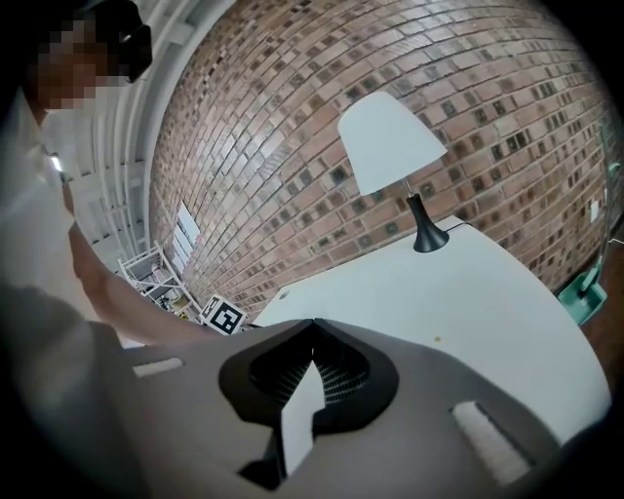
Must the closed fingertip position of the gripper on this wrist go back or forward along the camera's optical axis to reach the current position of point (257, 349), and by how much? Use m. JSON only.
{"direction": "back", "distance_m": 0.051}

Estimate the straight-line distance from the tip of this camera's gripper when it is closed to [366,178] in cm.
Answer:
27.8

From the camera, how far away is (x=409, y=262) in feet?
1.064

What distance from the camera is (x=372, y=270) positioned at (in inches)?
15.93

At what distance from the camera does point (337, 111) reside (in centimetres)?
35.6

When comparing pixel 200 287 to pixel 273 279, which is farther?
pixel 200 287

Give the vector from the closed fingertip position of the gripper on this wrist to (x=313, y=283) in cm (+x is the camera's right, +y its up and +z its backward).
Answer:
(0.5, -9.3, -47.6)

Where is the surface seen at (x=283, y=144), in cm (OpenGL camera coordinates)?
(-11.1, 37.0, -46.3)

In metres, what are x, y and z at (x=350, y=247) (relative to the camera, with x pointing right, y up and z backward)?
(0.136, 0.000, -0.539)

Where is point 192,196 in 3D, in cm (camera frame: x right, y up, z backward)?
(-80.6, 33.6, -78.5)

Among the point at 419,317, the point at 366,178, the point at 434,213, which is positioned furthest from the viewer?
the point at 434,213

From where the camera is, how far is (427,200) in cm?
37.3

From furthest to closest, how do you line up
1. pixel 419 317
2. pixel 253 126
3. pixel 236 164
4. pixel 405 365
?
pixel 236 164 → pixel 253 126 → pixel 419 317 → pixel 405 365

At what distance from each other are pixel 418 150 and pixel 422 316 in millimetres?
273

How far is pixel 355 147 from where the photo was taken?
0.849ft

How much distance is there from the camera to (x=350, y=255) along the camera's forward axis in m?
0.553

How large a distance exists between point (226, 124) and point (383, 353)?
865 mm

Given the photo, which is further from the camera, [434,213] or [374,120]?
[434,213]

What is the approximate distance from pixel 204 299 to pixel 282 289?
57.86 inches

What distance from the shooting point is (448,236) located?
0.962 ft

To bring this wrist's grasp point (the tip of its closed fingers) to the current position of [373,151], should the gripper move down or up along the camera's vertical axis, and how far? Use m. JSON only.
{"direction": "up", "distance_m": 0.230}

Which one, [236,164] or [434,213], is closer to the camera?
[434,213]

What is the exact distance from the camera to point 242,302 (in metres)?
1.073

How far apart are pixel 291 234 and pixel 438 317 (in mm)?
551

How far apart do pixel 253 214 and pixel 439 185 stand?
2.384ft

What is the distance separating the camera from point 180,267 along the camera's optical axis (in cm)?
141.3

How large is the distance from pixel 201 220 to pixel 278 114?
2.680 ft
